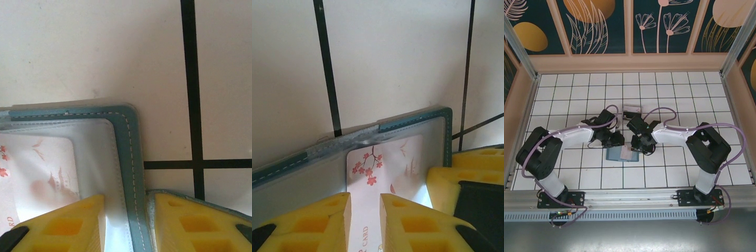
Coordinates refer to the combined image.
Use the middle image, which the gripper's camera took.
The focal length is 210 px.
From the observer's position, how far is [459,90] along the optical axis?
0.484 ft

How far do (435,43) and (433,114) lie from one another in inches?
1.67

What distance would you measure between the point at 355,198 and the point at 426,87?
77 mm

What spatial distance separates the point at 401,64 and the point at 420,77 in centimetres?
1.6

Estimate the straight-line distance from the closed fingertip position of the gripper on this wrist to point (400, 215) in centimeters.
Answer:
2.7

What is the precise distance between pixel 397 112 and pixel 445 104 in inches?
1.63

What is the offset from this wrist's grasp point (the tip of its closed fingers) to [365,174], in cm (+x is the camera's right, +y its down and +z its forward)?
(-0.1, -0.8, 2.0)

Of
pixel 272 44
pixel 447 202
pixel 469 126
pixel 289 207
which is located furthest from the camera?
pixel 469 126

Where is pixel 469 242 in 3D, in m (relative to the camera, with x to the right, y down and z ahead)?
(0.024, 0.031, 0.057)

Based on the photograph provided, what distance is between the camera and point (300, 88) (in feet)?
0.28

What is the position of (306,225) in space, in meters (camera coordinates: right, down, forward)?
(-0.025, 0.035, 0.070)

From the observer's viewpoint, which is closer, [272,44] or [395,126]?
[272,44]

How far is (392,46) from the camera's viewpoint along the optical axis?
0.347 feet

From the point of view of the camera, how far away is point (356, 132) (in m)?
0.11

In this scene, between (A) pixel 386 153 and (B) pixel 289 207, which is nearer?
(B) pixel 289 207

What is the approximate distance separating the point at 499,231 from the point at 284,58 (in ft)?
0.39

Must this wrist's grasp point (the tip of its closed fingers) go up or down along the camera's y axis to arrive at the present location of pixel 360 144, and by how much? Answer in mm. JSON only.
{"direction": "up", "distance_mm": 25}

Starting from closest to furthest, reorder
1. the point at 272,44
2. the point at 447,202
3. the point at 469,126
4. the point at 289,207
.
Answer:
1. the point at 272,44
2. the point at 289,207
3. the point at 447,202
4. the point at 469,126

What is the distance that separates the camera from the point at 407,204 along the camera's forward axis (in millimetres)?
78

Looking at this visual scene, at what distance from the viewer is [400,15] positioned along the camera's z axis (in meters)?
0.10

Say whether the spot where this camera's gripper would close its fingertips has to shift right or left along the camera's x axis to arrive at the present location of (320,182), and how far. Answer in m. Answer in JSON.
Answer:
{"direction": "left", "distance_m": 0.023}

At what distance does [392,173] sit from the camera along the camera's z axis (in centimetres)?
12.5

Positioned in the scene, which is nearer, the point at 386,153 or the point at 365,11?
the point at 365,11

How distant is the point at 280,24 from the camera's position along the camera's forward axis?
0.07m

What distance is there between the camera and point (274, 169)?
0.281ft

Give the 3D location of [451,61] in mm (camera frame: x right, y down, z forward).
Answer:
(46, -40, 134)
